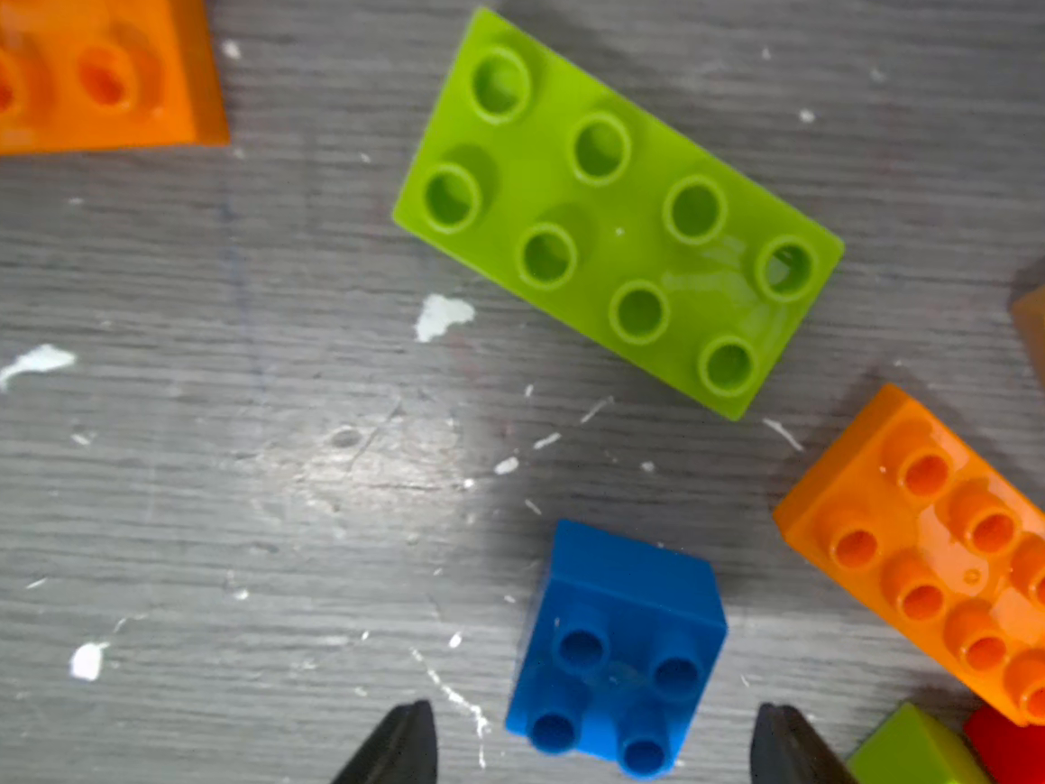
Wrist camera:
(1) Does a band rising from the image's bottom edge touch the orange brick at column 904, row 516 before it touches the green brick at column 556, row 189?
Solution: yes
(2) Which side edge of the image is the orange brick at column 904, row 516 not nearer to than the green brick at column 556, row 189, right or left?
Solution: left
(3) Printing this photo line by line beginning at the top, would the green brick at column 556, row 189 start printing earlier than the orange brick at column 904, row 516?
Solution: yes
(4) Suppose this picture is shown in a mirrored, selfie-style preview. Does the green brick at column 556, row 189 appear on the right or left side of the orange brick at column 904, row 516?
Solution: right
